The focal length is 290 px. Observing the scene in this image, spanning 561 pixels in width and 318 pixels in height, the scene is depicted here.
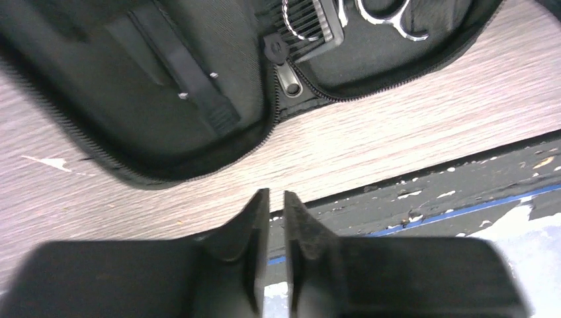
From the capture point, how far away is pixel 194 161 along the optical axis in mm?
148

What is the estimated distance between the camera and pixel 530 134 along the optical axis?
0.655ft

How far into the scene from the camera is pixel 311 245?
0.075m

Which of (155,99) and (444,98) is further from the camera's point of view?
(444,98)

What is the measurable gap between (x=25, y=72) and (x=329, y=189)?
17.8 centimetres

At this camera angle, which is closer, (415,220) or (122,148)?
(122,148)

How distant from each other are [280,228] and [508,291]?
0.213 meters

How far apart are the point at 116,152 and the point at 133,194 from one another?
0.245 ft

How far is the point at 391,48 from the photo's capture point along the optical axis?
13.5cm

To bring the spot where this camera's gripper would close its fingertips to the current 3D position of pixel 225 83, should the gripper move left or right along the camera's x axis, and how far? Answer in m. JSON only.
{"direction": "left", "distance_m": 0.023}

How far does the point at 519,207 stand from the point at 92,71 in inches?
13.16

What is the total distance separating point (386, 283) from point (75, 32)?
0.122 metres

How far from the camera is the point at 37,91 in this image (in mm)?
102

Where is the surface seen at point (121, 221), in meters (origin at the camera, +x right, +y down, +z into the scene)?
(-0.117, 0.045, 0.208)

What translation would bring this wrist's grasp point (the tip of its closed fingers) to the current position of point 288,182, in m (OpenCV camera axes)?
(0.009, -0.002, 0.053)

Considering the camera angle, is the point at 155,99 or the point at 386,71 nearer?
the point at 155,99

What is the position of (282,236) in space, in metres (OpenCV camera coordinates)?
(0.002, 0.065, 0.244)

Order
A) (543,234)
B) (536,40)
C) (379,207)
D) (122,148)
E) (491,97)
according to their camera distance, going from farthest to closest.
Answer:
(543,234) → (379,207) → (491,97) → (536,40) → (122,148)

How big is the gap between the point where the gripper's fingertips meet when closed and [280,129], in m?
0.042

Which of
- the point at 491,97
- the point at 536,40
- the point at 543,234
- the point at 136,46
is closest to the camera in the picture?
the point at 136,46

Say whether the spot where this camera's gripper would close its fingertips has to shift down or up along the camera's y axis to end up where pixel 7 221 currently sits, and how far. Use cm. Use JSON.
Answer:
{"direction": "down", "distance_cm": 2.4}

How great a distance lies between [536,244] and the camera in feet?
1.021

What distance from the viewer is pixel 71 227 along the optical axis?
8.10 inches

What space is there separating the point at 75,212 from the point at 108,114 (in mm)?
118

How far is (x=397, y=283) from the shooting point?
0.101 feet

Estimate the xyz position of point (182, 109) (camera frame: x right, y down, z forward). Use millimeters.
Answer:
(-44, -23, 130)

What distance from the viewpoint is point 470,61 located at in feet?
0.509
